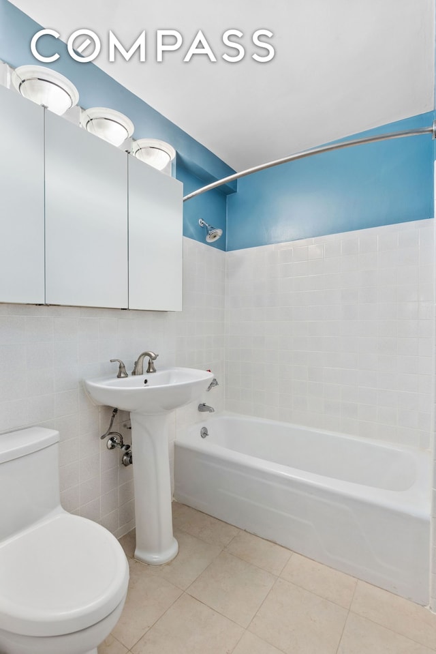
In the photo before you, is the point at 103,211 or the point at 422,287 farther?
the point at 422,287

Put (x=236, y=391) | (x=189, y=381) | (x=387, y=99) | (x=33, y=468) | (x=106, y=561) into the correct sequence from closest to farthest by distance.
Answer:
1. (x=106, y=561)
2. (x=33, y=468)
3. (x=189, y=381)
4. (x=387, y=99)
5. (x=236, y=391)

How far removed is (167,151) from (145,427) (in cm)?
152

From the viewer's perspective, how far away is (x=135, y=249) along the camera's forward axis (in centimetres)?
177

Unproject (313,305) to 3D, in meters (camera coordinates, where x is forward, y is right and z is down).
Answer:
(2.35, 0.69, -0.15)

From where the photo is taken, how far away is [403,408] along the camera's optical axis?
2.03 meters

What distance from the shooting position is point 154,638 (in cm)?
125

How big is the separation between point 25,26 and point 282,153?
1.70m

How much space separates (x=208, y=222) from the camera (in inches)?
102

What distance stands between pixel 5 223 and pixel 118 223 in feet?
1.80

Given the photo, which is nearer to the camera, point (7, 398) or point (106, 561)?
point (106, 561)

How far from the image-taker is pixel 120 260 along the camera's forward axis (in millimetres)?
1684

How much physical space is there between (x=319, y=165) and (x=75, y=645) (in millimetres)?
2717

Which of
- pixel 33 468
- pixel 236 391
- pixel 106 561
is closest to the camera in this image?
pixel 106 561

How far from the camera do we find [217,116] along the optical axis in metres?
2.08

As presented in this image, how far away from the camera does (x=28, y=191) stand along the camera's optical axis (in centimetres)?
129

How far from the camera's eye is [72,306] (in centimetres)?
151

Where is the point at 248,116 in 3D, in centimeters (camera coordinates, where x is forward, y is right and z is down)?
(207, 19, -133)

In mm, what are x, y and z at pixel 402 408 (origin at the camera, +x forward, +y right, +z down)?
(2027, 1146, 506)

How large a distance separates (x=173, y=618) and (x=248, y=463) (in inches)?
29.7

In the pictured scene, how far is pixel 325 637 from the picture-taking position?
4.13 feet

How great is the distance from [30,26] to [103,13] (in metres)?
0.32

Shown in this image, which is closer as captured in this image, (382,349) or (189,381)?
(189,381)
